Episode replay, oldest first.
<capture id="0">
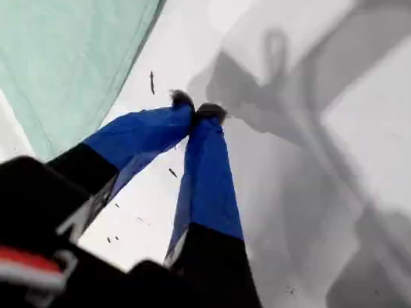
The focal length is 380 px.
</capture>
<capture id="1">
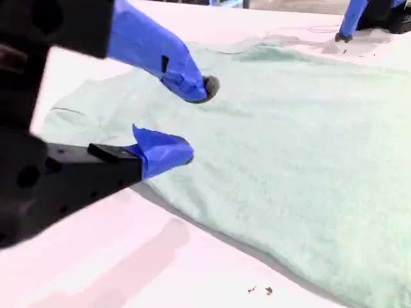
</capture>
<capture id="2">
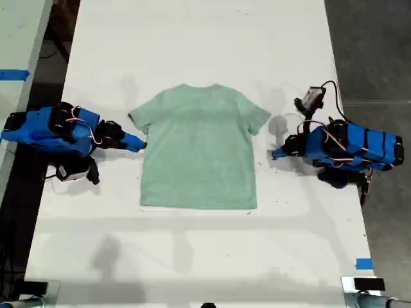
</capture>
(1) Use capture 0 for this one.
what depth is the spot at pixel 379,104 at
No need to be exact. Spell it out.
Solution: one hundred forty-two millimetres
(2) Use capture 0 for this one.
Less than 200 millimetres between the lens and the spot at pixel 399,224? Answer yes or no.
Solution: yes
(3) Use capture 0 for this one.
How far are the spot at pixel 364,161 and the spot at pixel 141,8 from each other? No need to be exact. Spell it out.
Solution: one hundred thirty-seven millimetres
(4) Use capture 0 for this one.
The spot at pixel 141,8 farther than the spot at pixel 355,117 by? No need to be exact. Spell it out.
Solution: fifty-four millimetres
